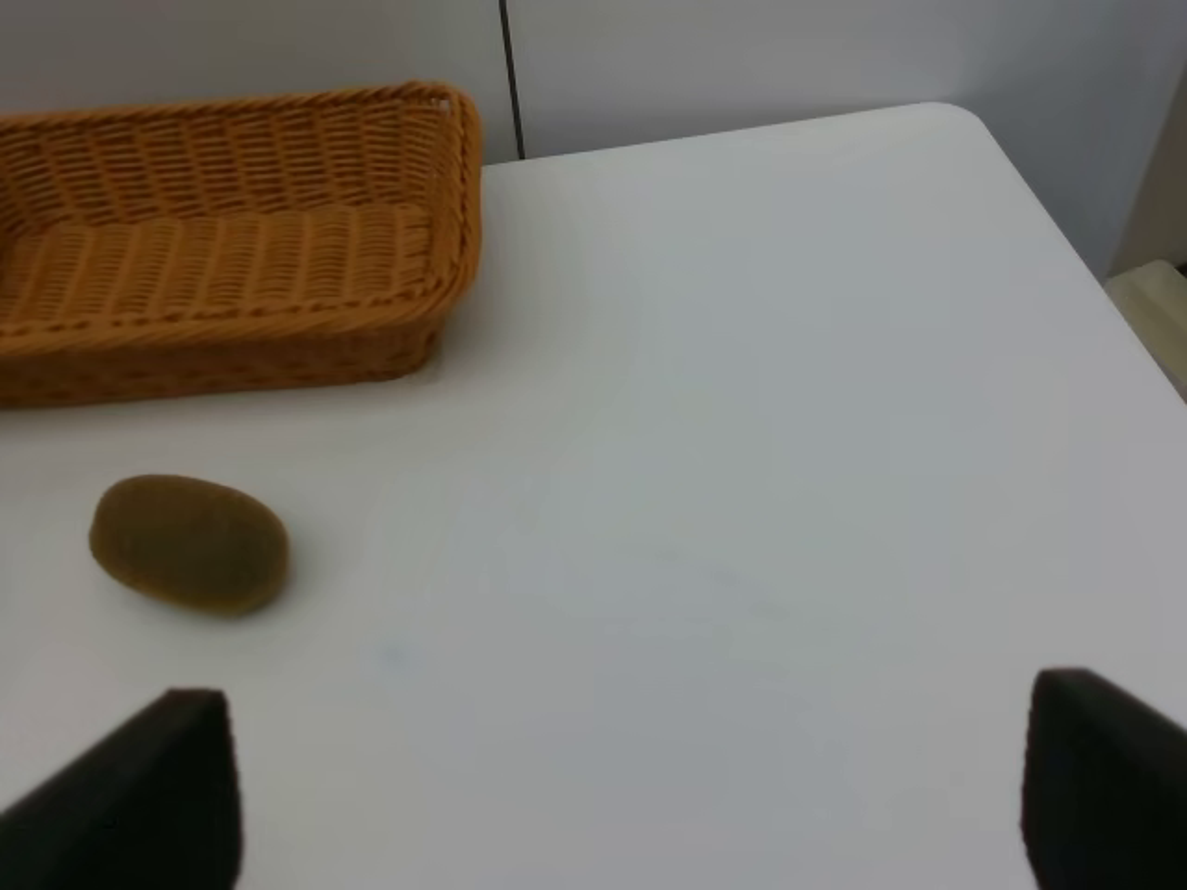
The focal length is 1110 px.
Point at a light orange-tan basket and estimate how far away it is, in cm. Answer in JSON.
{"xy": [223, 345], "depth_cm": 50.2}
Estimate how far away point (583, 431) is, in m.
0.517
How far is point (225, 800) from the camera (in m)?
0.117
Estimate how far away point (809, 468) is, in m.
0.490
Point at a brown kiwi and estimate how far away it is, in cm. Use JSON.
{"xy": [188, 540], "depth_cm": 43.0}
